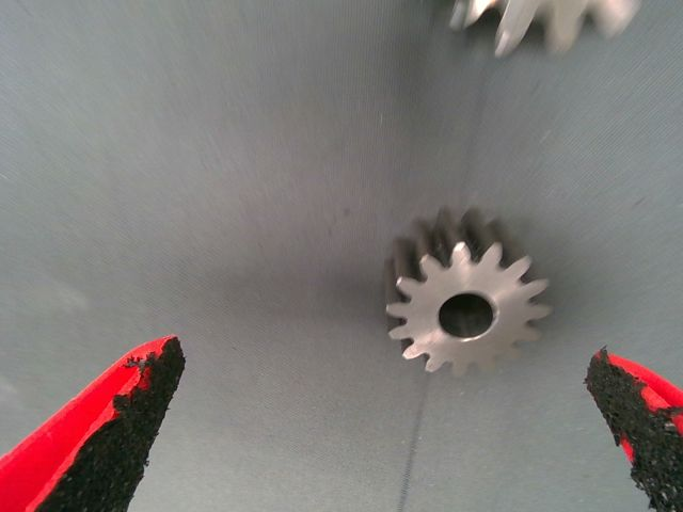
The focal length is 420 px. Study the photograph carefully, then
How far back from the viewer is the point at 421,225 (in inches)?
4.92

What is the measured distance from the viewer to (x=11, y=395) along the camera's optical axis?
0.568 feet

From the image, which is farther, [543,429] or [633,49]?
[543,429]

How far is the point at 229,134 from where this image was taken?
0.115m

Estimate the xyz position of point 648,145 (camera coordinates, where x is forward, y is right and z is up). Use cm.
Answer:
(11.1, 8.1, 3.1)

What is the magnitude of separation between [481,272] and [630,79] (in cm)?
6.2

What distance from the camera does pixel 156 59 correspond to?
0.350 feet

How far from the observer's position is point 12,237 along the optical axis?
13.5cm

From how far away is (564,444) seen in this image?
168 mm

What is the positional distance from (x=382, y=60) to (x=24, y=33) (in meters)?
0.091

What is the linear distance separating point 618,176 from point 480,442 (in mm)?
114

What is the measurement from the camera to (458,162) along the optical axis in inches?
4.55

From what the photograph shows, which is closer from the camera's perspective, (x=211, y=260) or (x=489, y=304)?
(x=489, y=304)

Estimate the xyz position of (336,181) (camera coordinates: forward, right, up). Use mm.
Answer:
(120, -3, 23)

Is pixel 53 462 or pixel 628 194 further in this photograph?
pixel 628 194

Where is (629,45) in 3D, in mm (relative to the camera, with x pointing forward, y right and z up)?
(100, 68, 53)

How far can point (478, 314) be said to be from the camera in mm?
116

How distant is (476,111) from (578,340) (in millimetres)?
88

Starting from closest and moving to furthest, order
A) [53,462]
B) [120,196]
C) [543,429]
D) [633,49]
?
[53,462]
[633,49]
[120,196]
[543,429]

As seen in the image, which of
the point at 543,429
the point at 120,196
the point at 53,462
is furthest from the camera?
the point at 543,429

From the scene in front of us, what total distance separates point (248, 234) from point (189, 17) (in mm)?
59

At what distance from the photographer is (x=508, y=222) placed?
0.123m

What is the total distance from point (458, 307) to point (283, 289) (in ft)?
0.186
